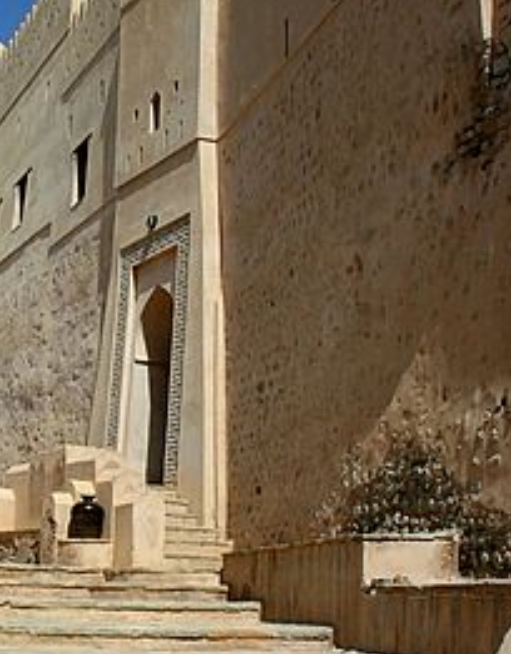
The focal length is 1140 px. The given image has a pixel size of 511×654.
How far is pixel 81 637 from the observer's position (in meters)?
6.61

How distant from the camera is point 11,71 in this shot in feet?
76.4

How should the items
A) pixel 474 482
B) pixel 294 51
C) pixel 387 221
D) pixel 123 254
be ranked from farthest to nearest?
pixel 123 254
pixel 294 51
pixel 387 221
pixel 474 482

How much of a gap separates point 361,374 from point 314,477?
1.36 meters

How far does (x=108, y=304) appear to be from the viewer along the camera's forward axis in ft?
55.7

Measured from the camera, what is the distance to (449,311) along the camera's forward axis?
933 cm

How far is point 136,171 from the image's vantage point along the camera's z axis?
16801 mm

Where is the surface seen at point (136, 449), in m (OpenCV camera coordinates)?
(-1.70, 1.75, 16.10)

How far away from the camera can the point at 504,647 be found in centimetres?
226

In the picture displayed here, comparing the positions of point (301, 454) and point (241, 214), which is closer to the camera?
point (301, 454)

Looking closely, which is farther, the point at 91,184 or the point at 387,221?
the point at 91,184

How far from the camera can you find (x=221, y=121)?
15.4 meters

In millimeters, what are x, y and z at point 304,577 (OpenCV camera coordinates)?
(316, 1658, 7591)

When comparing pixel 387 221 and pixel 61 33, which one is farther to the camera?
pixel 61 33

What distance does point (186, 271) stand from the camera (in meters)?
15.2

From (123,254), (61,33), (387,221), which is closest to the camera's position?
(387,221)

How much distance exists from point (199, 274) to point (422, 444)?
5.99 meters

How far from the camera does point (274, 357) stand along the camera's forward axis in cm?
1291

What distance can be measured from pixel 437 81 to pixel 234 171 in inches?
200

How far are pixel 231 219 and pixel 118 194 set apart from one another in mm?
3075

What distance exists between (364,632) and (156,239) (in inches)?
394

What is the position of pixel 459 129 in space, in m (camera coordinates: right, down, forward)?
(1.66, -1.62, 9.54)

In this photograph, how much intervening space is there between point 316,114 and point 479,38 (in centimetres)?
332
